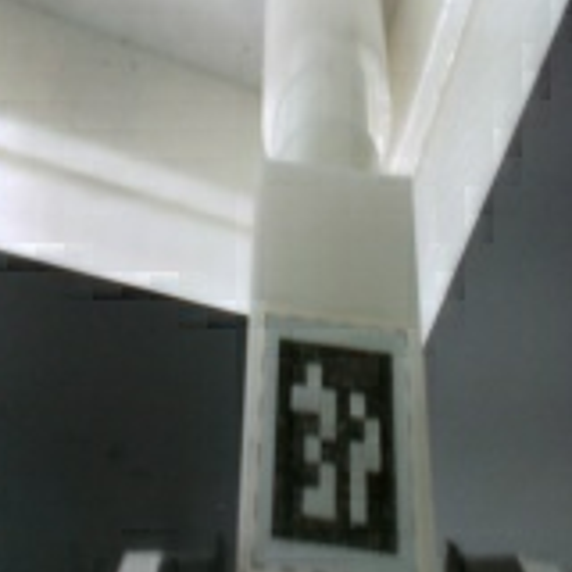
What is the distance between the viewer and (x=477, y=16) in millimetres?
130

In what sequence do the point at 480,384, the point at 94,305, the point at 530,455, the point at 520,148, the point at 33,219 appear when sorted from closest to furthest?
the point at 33,219 → the point at 520,148 → the point at 94,305 → the point at 480,384 → the point at 530,455

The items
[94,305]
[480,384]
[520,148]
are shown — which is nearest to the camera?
[520,148]

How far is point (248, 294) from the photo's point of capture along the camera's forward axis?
0.17 m

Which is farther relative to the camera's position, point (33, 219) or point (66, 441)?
point (66, 441)

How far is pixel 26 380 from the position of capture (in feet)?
0.81

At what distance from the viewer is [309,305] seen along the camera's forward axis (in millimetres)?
82

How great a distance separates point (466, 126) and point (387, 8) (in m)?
0.03

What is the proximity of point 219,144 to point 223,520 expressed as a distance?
0.566 ft

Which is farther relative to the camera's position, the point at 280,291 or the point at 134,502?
the point at 134,502

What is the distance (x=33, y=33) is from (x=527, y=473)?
245mm

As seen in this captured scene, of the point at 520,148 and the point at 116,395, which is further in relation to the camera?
the point at 116,395

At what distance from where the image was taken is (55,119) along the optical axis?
14.9 centimetres

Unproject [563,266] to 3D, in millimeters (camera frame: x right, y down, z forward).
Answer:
(106, -4, 214)

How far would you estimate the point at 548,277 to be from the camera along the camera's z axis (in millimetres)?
217

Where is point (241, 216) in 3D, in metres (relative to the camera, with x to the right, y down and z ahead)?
(-0.013, -0.011, 0.160)

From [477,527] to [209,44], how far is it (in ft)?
0.73

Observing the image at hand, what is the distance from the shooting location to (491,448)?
27.2 cm

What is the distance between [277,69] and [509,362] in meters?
0.15

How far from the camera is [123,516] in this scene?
30.2cm

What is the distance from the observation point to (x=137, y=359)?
240 mm

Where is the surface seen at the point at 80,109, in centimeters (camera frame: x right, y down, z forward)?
(-5.5, -2.7, 15.3)
